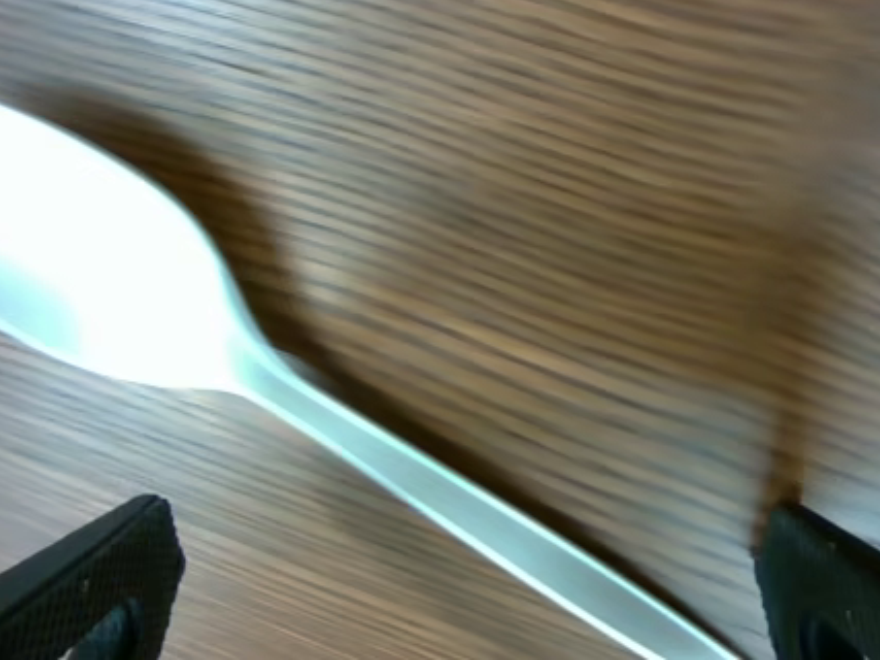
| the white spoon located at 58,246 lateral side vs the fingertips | left |
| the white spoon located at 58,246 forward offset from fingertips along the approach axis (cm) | 1.9 |
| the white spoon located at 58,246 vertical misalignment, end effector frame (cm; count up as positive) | 3.6 |
